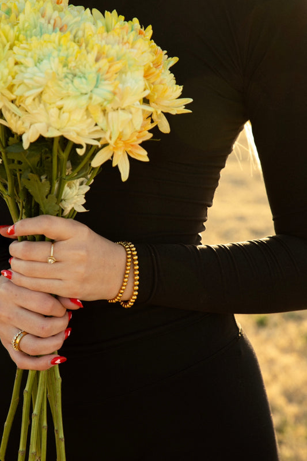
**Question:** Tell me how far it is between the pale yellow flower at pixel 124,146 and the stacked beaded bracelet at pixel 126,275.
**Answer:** 164 millimeters.

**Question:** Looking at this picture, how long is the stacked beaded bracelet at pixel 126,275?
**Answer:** 65 millimeters.

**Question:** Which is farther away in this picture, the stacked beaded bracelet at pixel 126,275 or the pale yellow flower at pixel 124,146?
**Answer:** The stacked beaded bracelet.

